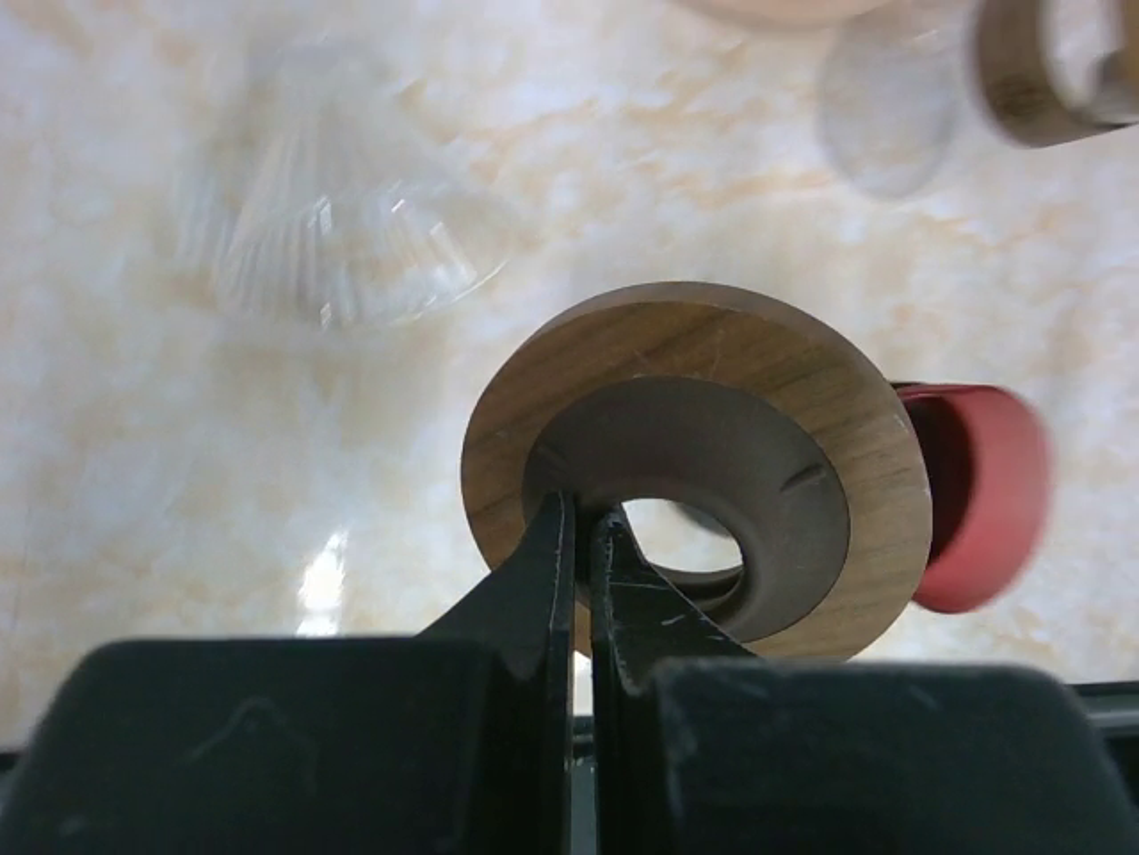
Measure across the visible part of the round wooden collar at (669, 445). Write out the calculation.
True size ≈ 9.0 cm
Endpoints: (489, 387), (929, 529)
Apparent size = √((929 - 489)² + (529 - 387)²) = 462 px
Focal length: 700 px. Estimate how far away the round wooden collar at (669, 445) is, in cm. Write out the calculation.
Distance = focal length × true size / apparent size = 700 × 9.0 / 462 = 13.6 cm
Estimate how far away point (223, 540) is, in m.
0.261
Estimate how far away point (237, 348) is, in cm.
25.4
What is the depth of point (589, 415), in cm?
13.3
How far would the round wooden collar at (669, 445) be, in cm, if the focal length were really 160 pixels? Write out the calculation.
Distance = focal length × true size / apparent size = 160 × 9.0 / 462 = 3.1 cm
